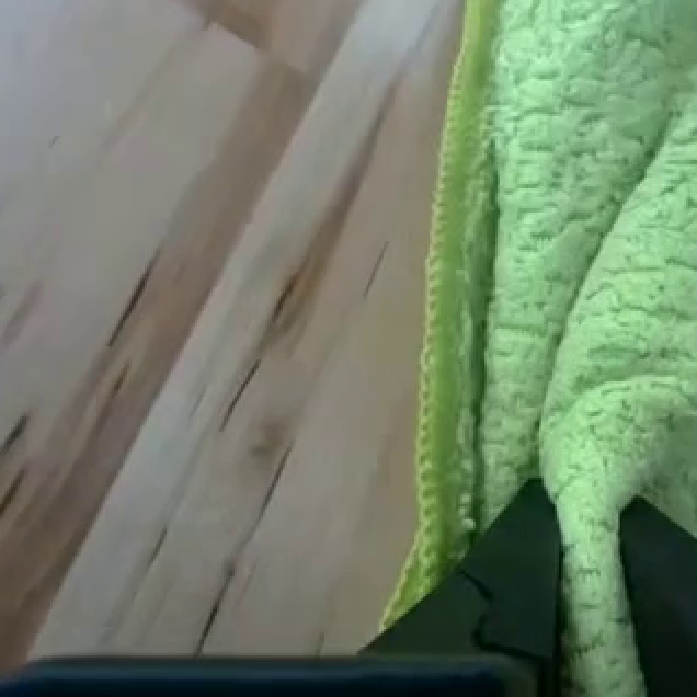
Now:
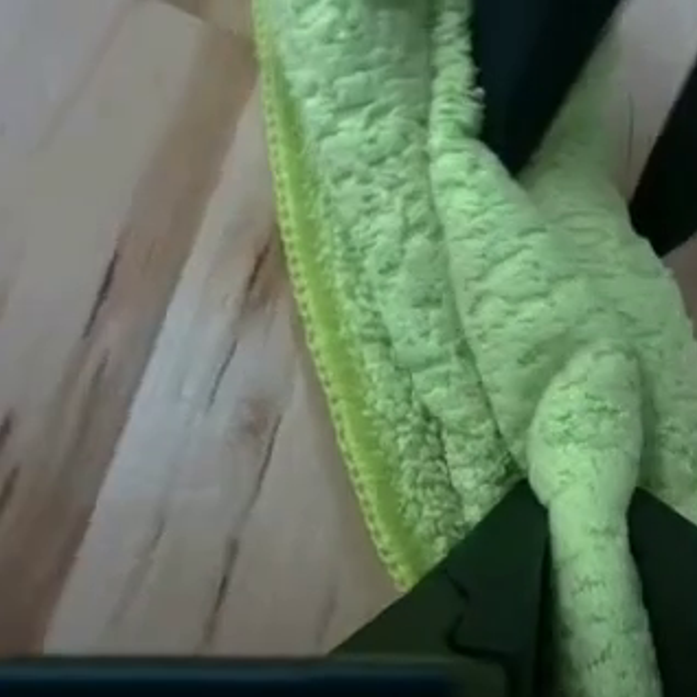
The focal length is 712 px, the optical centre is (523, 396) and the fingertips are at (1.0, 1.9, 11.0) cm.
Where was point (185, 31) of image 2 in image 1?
[245, 61]
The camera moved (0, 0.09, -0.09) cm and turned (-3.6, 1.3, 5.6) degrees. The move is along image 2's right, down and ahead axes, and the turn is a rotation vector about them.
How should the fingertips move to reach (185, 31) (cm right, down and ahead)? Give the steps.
In image 1: (245, 61)
Lens distortion: small
Without the rotation = (245, 61) rotated by (3.6, -1.3, -5.6) degrees = (182, 32)
Shift in x = 182 - 185 = -3 px, too small to triangulate
Depth: about 10.1 cm
Right of the camera = (x - centre x) * depth / focal length = (185 - 523) * 10.1 / 712 = -4.8 cm
Down from the camera = (y - centre y) * depth / focal length = (31 - 396) * 10.1 / 712 = -5.2 cm
From the fingertips = (right, down, depth) - fingertips = (-4.8, -5.2, 10.1) - (1.0, 1.9, 11.0) = (-5.8, -7.1, -0.9) cm
Between the fingers? no
